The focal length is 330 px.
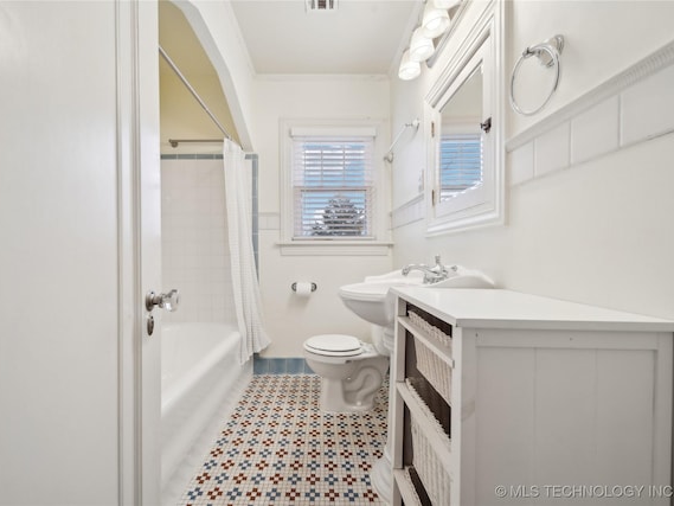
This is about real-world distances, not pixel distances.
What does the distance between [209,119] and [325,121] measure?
0.89 meters

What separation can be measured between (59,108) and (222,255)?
6.82 ft

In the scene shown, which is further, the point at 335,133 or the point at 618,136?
the point at 335,133

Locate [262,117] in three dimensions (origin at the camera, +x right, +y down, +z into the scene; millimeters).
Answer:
(-584, -1055, 2600)

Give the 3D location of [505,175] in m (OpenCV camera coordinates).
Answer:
(0.57, -0.26, 1.15)

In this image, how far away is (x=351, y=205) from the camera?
2.67 metres

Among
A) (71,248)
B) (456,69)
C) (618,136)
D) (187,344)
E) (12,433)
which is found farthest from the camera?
(187,344)

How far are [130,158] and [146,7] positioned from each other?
38 cm

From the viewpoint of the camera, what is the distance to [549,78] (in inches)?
37.1

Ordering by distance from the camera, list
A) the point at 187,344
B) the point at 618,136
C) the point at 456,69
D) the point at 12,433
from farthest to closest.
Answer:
the point at 187,344, the point at 456,69, the point at 618,136, the point at 12,433

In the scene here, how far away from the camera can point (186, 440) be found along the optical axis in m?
1.41

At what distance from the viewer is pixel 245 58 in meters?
2.31

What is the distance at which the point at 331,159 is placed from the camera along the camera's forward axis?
2654 millimetres

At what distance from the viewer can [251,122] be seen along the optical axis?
2535 mm

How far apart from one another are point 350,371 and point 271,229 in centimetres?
125

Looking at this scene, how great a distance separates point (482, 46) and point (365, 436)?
1830 millimetres

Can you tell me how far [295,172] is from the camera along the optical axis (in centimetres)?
264

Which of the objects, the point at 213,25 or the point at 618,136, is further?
the point at 213,25

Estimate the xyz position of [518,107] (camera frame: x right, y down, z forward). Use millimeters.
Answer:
(562, -453, 1044)

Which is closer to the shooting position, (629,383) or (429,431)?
(629,383)

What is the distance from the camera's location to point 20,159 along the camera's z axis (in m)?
0.45

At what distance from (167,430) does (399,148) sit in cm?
212

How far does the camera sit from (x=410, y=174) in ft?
7.14
